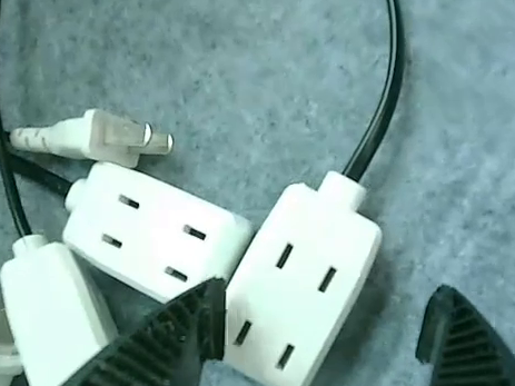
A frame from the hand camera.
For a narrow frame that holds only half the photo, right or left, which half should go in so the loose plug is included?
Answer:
Left
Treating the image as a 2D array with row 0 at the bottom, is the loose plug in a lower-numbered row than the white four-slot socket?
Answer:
No
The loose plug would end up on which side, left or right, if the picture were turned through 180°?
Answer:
Right
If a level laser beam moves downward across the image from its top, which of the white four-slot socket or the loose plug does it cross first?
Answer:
The loose plug
